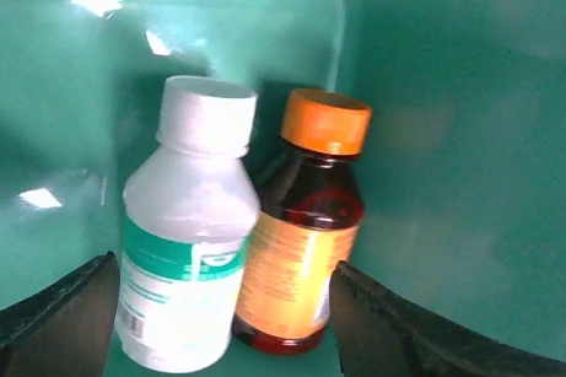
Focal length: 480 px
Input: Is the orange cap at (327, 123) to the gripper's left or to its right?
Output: Right, that's it.
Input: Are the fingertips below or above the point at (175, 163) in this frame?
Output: The fingertips appear below the point at (175, 163) in the frame.
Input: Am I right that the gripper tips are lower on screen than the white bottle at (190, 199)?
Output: Yep.
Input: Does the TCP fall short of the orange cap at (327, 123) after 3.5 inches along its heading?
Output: nope
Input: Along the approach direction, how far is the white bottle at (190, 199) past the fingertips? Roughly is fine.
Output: Around 0.02 meters to go.
